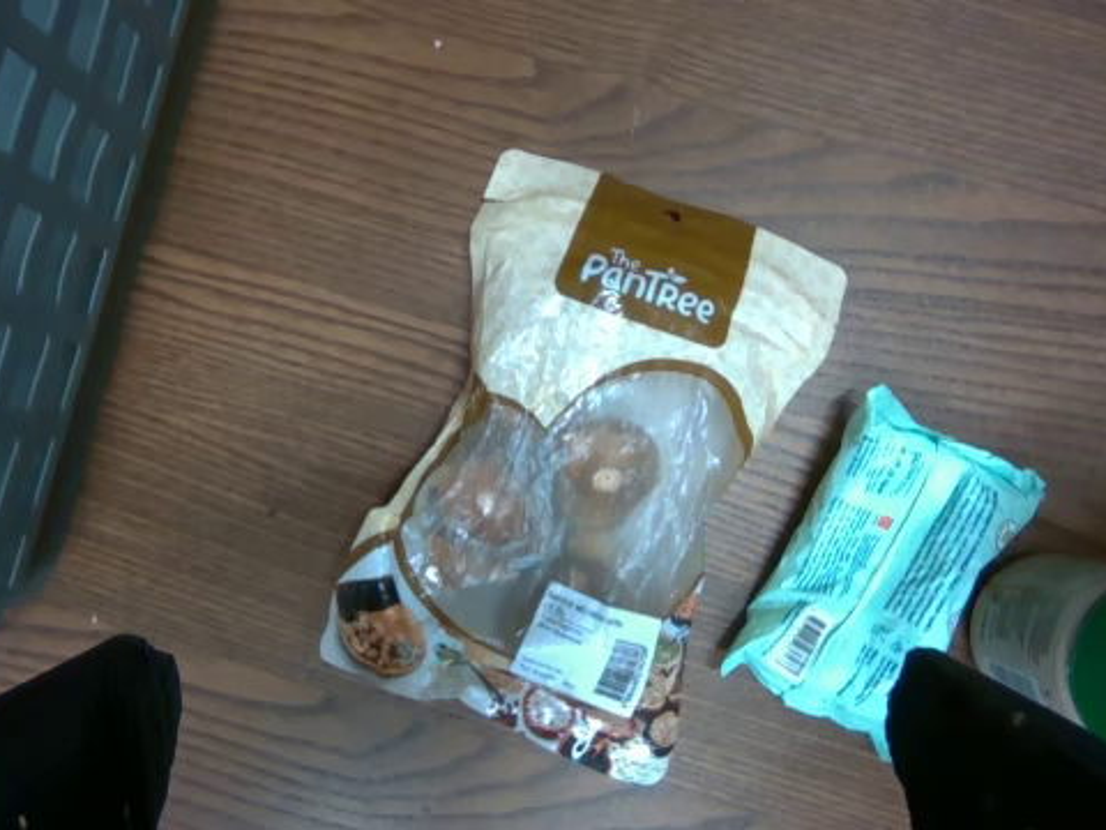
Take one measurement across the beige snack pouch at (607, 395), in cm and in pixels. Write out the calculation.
Actual size ≈ 21.7 cm
Edges: (485, 715), (681, 205)
Apparent size = √((681 − 485)² + (715 − 205)²) = 546 px
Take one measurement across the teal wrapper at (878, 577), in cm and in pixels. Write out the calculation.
Actual size ≈ 12.1 cm
Edges: (801, 711), (957, 441)
Apparent size = √((957 − 801)² + (711 − 441)²) = 312 px
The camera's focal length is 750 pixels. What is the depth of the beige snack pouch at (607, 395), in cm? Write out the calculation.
Depth = focal length × actual size / apparent size = 750 × 21.7 / 546 = 29.8 cm
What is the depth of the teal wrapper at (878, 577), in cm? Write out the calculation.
Depth = focal length × actual size / apparent size = 750 × 12.1 / 312 = 29.1 cm
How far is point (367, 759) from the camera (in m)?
0.311
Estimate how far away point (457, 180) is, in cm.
32.2
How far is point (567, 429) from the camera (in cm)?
28.3
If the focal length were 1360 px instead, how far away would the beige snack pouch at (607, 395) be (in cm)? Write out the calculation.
Depth = focal length × actual size / apparent size = 1360 × 21.7 / 546 = 54.1 cm
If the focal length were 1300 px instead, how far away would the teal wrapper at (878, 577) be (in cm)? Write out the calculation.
Depth = focal length × actual size / apparent size = 1300 × 12.1 / 312 = 50.4 cm
